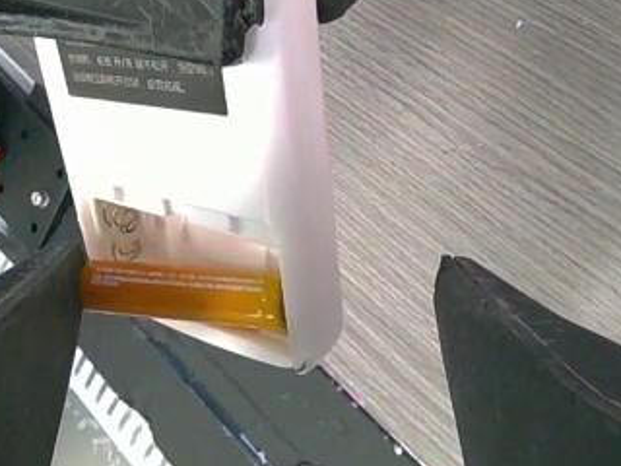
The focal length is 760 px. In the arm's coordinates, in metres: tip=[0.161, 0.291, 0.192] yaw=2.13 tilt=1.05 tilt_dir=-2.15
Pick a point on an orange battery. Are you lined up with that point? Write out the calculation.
Orange battery: pixel (233, 299)
Going straight down, the gripper lands at: (258, 266)
Error right in the picture ≈ 0.009 m (measured in the arm's xy plane; from this camera angle, the point appears left of the landing spot)
Error up in the picture ≈ -0.004 m
Picture right, in the arm's axes = (cos(yaw), sin(yaw)) = (cos(2.13), sin(2.13)) = (-0.531, 0.848)
Picture up, in the arm's axes = (-sin(yaw), cos(yaw)) = (-0.848, -0.531)
Move = error right × picture right + error up × picture up = 0.009 × (-0.531, 0.848) + (-0.004) × (-0.848, -0.531) = (-0.001, 0.010) m
Target = tip + move = (0.161, 0.291) + (-0.001, 0.010) = (0.160, 0.301) m
Length of the move = √((-0.001)² + 0.010²) = 0.010 m
Lined up (within 0.02 m)? 0.010 < 0.02, so yes
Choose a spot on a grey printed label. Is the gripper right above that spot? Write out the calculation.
Grey printed label: pixel (121, 76)
Going straight down, the gripper lands at: (258, 266)
Error right in the picture ≈ -0.002 m
Error up in the picture ≈ 0.033 m
Picture right, in the arm's axes = (cos(yaw), sin(yaw)) = (cos(2.13), sin(2.13)) = (-0.531, 0.848)
Picture up, in the arm's axes = (-sin(yaw), cos(yaw)) = (-0.848, -0.531)
Move = error right × picture right + error up × picture up = -0.002 × (-0.531, 0.848) + 0.033 × (-0.848, -0.531) = (-0.027, -0.019) m
Target = tip + move = (0.161, 0.291) + (-0.027, -0.019) = (0.134, 0.272) m
Length of the move = √((-0.027)² + (-0.019)²) = 0.033 m
Lined up (within 0.02 m)? 0.033 ≥ 0.02, so no
